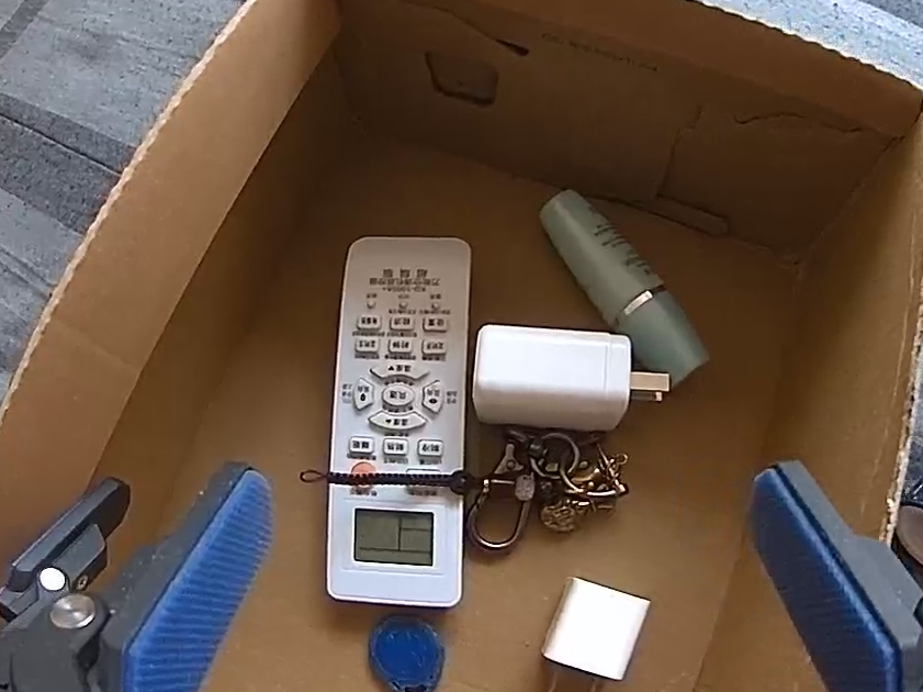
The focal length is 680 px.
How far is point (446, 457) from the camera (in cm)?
22.5
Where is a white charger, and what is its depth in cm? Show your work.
Pixel: (537, 377)
Edges: (472, 372), (668, 386)
Apparent size = sqrt((668 - 472)**2 + (386 - 372)**2) = 196 px
Actual size ~ 6.7 cm
Depth = focal length * actual size / apparent size = 680 * 6.7 / 196 = 23.2 cm
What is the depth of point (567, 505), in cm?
23.0
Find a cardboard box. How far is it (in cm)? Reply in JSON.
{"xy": [396, 85], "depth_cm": 26.6}
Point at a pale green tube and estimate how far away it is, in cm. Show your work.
Pixel: (616, 278)
Edges: (557, 194), (687, 375)
Apparent size = sqrt((687 - 557)**2 + (375 - 194)**2) = 223 px
Actual size ~ 8.6 cm
Depth = focal length * actual size / apparent size = 680 * 8.6 / 223 = 26.2 cm
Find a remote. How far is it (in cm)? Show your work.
Pixel: (403, 308)
Edges: (333, 419), (464, 423)
Apparent size = sqrt((464 - 333)**2 + (423 - 419)**2) = 131 px
Actual size ~ 4.7 cm
Depth = focal length * actual size / apparent size = 680 * 4.7 / 131 = 24.4 cm
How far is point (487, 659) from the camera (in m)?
0.213
